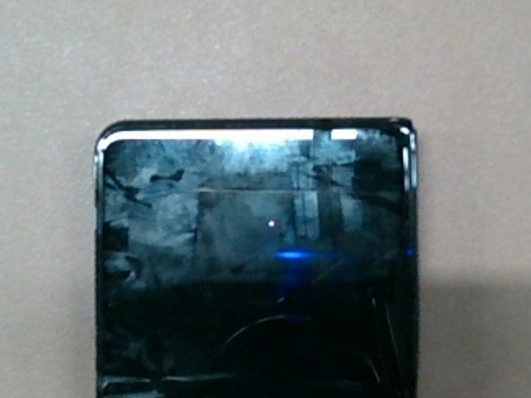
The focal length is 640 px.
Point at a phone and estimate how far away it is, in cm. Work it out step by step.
Location: (258, 238)
Edge pixels: (96, 360), (414, 358)
Apparent span = sqrt((414 - 96)^2 + (360 - 358)^2) = 318 px
Real span: about 7.0 cm
Distance from the camera = focal length * real span / apparent span = 640 * 7.0 / 318 = 14.1 cm
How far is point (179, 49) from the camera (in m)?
0.153
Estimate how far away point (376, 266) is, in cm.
13.9
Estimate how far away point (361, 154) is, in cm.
13.9
